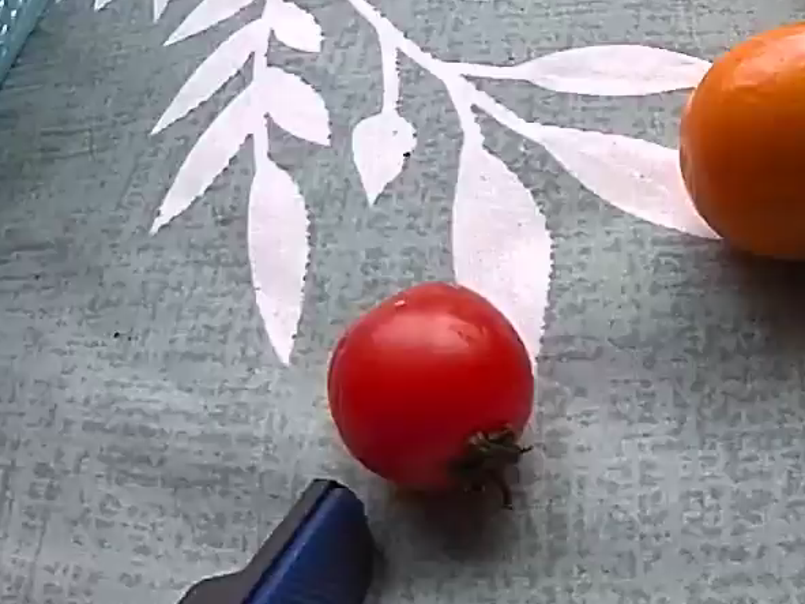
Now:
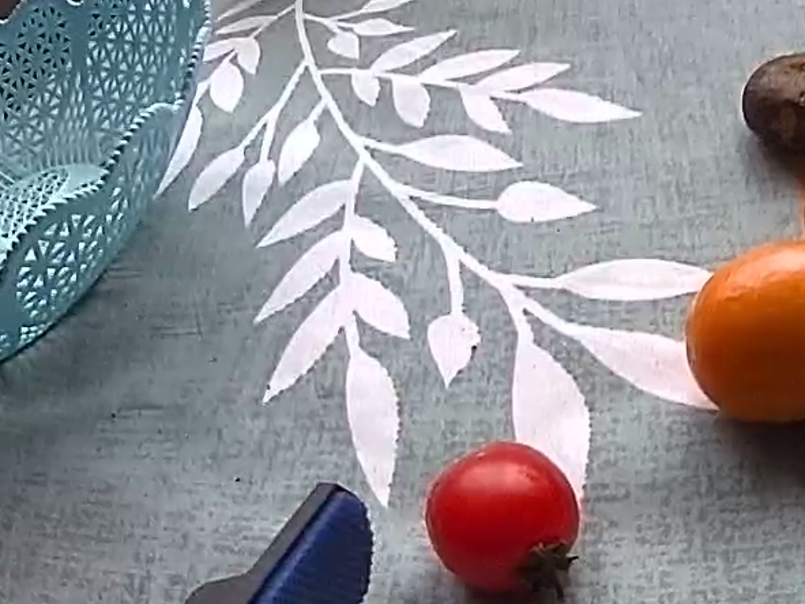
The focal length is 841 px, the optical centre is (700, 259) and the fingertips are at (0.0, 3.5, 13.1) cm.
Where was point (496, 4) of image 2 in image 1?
out of view
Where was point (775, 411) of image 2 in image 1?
[798, 244]
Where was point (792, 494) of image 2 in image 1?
out of view
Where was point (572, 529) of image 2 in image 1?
[523, 409]
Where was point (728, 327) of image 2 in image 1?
[738, 127]
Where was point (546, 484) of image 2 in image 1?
[490, 346]
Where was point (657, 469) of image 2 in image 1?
[639, 317]
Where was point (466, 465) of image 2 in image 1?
[388, 313]
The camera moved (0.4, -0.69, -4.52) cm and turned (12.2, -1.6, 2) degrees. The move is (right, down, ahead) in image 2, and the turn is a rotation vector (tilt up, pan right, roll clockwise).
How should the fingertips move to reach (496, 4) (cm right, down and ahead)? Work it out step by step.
Same point in image 1: out of view, so can't triangulate
Depth by eye ≈ 33.1 cm
Right of the camera ≈ -8.5 cm
Down from the camera ≈ -10.6 cm
From the fingertips = (right, down, depth) - fingertips = (-8.5, -10.6, 33.1) - (0.0, 3.5, 13.1) = (-8.5, -14.1, 20.0) cm
If I closed now, would that point be between the fingertips? no
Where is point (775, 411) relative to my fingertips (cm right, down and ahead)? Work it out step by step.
Same point in image 1: (798, 244)
Lens distortion: small
Corrected for the turn = (798, 244) rotated by (-12.2, 1.6, -2) degrees = (827, 421)
Disparity in x = 827 - 775 = 52 px
Pixels from centre = 827 - 700 = 127 px
Depth = (focal length * move right - pixels from centre * move ahead) / disparity = (841 * 0.4 - 127 * (-4.52)) / 52 = (336.4 - (-574.04)) / 52 = 910.44 / 52 = 17.5 cm
Right of the camera = (x - centre x) * depth / focal length = (775 - 700) * 17.5 / 841 = 1.6 cm
Down from the camera = (y - centre y) * depth / focal length = (411 - 259) * 17.5 / 841 = 3.2 cm
From the fingertips = (right, down, depth) - fingertips = (1.6, 3.2, 17.5) - (0.0, 3.5, 13.1) = (1.6, -0.3, 4.4) cm
If I closed now, would that point be between the fingertips? no
